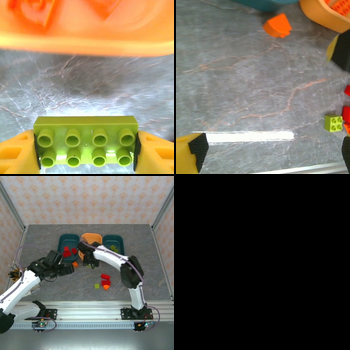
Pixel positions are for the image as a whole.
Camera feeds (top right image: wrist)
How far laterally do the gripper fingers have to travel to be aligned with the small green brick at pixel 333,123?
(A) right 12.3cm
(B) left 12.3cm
A
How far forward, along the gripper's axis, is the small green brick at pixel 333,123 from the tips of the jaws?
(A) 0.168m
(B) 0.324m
A
